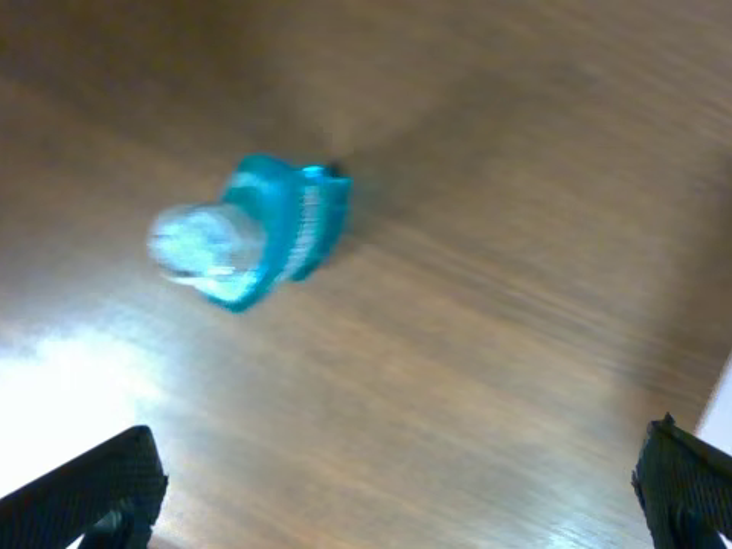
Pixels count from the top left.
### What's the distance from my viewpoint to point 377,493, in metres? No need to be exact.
About 0.39 m

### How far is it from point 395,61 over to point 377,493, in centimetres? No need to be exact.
About 32 cm

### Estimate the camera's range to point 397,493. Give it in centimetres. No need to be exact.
About 38 cm

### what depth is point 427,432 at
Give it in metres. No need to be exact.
About 0.37 m

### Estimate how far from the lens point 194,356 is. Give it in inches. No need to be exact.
About 16 in

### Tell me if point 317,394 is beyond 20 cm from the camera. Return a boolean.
True

